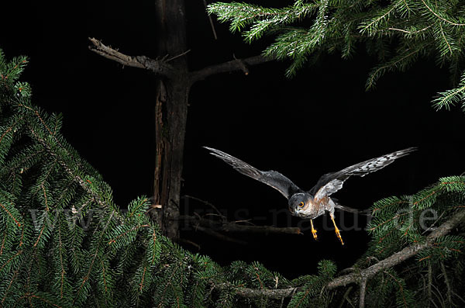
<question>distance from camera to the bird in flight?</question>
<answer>1.55 m.</answer>
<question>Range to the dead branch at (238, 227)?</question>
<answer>1.93 m.</answer>
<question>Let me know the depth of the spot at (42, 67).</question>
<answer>2.24 m.</answer>
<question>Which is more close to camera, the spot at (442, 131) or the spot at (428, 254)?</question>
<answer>The spot at (428, 254).</answer>
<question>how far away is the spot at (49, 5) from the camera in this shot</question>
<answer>2.24 m.</answer>
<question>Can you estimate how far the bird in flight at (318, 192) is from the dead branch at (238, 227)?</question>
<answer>0.44 m.</answer>
